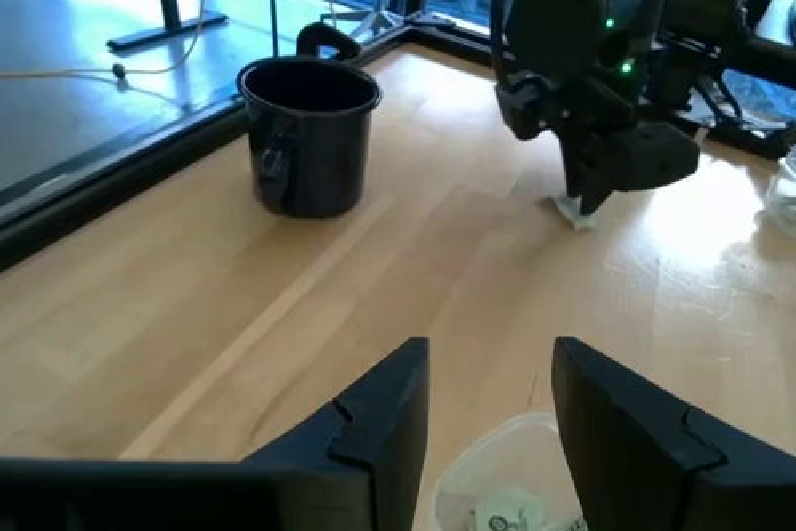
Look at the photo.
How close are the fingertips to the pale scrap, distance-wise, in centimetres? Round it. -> Around 39 cm, I'd say.
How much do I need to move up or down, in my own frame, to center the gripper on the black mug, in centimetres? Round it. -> Moving 2 cm up aligns it.
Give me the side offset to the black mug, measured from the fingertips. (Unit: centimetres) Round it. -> 9 cm to the left.
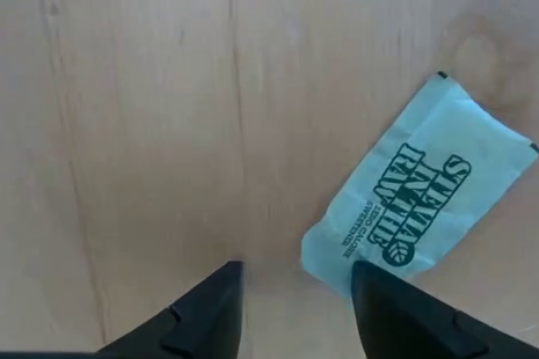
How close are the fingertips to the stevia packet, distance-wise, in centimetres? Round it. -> Around 4 cm, I'd say.
